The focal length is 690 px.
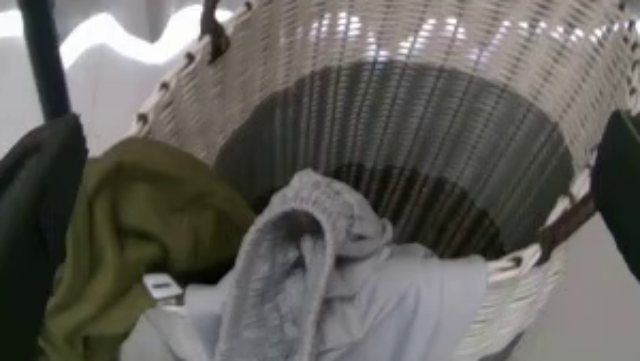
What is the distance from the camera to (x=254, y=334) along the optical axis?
39.9 cm

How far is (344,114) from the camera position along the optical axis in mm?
780

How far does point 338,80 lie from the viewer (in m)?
0.737

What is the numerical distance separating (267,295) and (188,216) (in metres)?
0.080

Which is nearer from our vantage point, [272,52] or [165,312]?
[165,312]

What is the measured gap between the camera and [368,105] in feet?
2.557

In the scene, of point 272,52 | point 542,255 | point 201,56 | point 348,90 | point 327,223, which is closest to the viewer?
point 327,223

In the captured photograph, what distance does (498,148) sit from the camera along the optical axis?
2.611ft

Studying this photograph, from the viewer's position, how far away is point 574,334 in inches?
36.79

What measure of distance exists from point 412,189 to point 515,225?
134 millimetres

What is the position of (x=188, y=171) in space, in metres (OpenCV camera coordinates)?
(-0.089, -0.006, 0.461)

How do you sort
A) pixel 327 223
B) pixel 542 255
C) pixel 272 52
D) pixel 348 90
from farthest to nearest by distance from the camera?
pixel 348 90
pixel 272 52
pixel 542 255
pixel 327 223

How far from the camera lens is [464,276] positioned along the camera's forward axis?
0.408 meters

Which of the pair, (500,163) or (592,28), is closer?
(592,28)

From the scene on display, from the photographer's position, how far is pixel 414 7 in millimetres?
700

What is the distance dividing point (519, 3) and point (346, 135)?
0.239m

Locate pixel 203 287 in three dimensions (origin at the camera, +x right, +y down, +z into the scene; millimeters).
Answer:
(-68, 62, 400)

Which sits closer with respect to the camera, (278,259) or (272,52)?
(278,259)

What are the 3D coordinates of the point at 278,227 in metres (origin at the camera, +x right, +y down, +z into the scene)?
(-0.023, 0.025, 0.366)

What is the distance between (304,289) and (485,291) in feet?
0.366

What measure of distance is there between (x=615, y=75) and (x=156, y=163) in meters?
0.437

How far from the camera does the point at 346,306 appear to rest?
407 mm

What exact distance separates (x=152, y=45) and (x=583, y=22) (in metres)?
0.770
